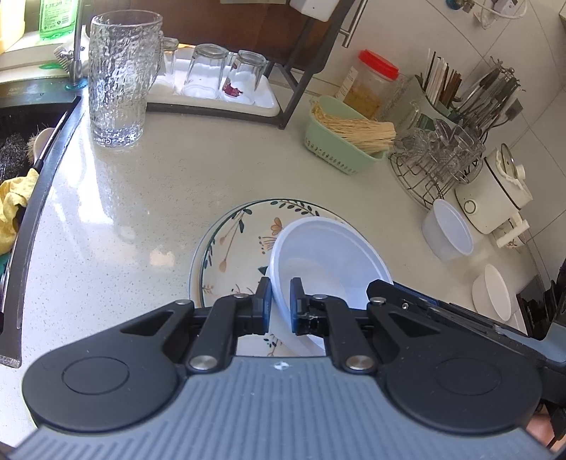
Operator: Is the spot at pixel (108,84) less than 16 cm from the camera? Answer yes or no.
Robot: no
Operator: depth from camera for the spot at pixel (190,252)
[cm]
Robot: 24.3
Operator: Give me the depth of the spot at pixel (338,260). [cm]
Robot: 21.8
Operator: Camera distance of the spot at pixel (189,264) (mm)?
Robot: 236
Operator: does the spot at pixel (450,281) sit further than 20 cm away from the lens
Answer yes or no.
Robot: yes
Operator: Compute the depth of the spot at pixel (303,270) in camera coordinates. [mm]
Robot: 208
